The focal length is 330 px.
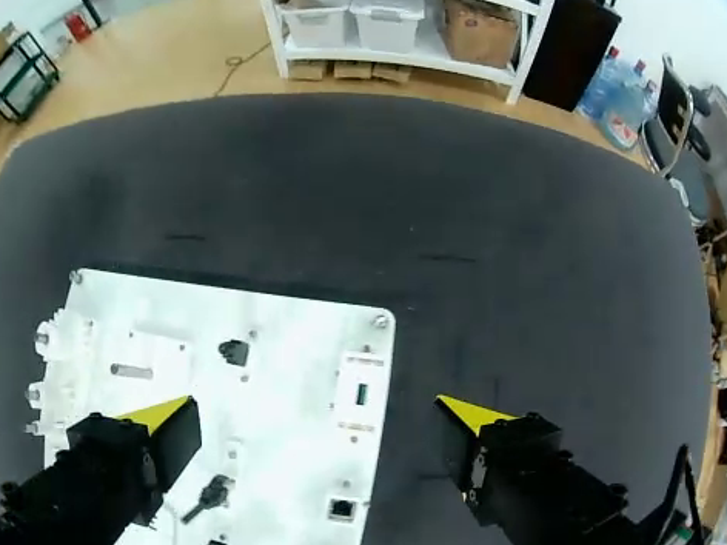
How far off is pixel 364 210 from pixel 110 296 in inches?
9.07

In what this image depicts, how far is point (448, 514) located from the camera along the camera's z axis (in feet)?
0.577

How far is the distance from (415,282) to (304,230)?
92mm

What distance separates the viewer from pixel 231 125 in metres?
0.289

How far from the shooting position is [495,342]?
8.68 inches

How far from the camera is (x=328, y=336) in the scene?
0.214 m

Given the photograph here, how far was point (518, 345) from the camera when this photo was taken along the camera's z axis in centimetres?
22.0

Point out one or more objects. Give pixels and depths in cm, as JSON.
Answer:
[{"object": "plugs", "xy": [211, 501], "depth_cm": 13.6}, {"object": "board", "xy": [302, 347], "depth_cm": 21.1}]

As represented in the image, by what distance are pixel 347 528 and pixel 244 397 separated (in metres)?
0.116

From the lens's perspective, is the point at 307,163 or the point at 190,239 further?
the point at 307,163

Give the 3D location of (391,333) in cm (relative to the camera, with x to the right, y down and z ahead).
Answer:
(1.9, 4.0, 21.4)

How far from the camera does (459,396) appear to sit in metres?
0.207

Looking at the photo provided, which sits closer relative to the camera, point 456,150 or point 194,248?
point 194,248

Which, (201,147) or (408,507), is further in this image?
(201,147)

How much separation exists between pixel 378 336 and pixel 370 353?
24 mm

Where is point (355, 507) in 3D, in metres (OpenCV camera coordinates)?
(-0.001, 0.140, 0.159)

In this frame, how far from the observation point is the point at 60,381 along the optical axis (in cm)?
17.5

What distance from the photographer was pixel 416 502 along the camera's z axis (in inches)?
7.07
